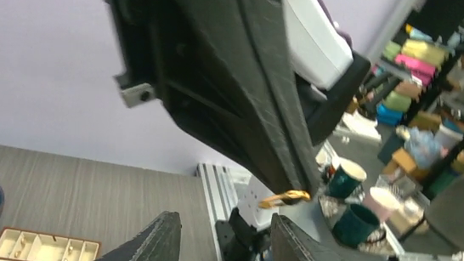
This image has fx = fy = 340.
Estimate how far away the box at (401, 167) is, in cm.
326.2
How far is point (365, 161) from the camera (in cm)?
358.0
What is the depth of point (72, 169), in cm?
73.1
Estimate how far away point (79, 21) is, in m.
0.627
